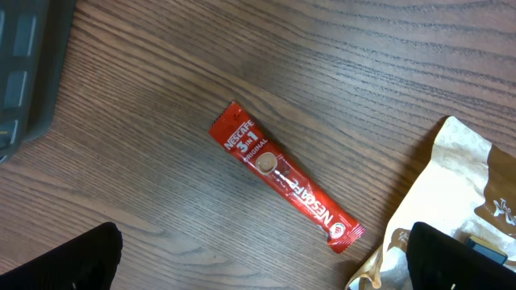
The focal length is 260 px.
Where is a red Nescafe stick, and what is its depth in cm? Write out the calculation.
Position in the image: (235, 131)
Edge pixels: (220, 116), (350, 243)
Apparent span = sqrt((350 - 220)**2 + (243 - 116)**2) = 182 px
Real span ~ 15.5 cm
Distance from the camera = focal length * real span / apparent span = 260 * 15.5 / 182 = 22.1 cm
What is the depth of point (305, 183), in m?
0.21
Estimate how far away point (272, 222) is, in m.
0.24
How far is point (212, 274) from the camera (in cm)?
26.1
